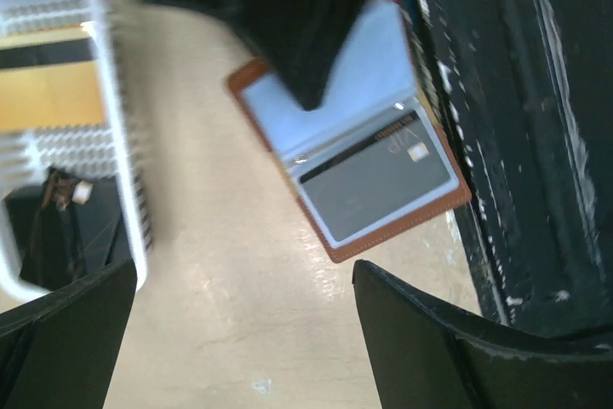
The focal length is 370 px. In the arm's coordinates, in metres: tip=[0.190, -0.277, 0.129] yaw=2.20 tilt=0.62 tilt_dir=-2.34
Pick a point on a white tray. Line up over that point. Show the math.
White tray: pixel (4, 162)
Where the gripper would land: (268, 204)
Error right in the picture ≈ -0.176 m
Error up in the picture ≈ 0.029 m
Picture right, in the arm's axes = (cos(yaw), sin(yaw)) = (cos(2.20), sin(2.20)) = (-0.589, 0.808)
Picture up, in the arm's axes = (-sin(yaw), cos(yaw)) = (-0.808, -0.589)
Move = error right × picture right + error up × picture up = -0.176 × (-0.589, 0.808) + 0.029 × (-0.808, -0.589) = (0.080, -0.159) m
Target = tip + move = (0.190, -0.277) + (0.080, -0.159) = (0.270, -0.436) m
Length of the move = √(0.080² + (-0.159)²) = 0.178 m
Lined up already (within 0.02 m)? 0.178 ≥ 0.02, so no
